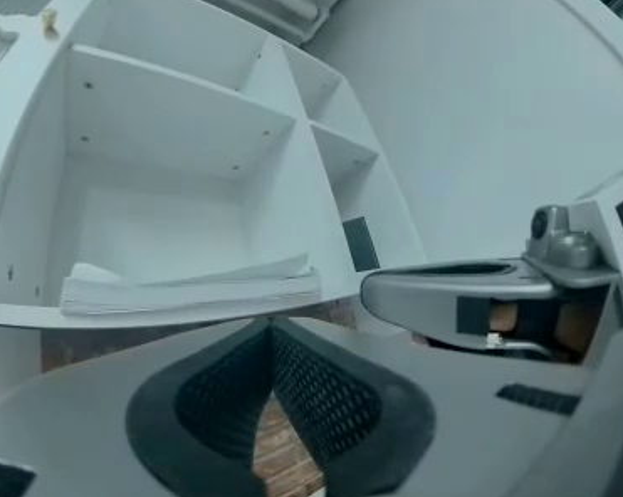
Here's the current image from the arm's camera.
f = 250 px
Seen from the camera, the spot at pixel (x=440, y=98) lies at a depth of 81 cm.
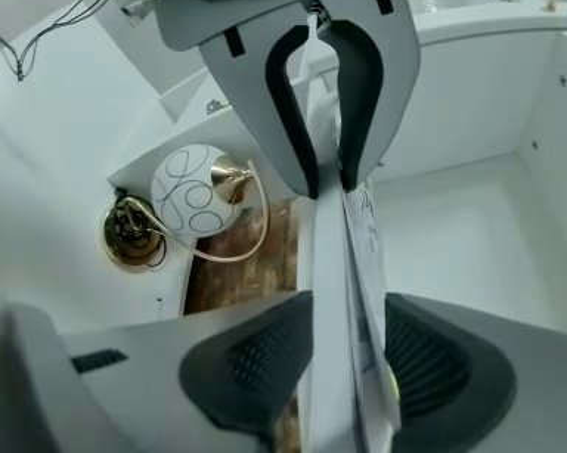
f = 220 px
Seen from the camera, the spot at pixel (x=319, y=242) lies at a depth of 11 cm.
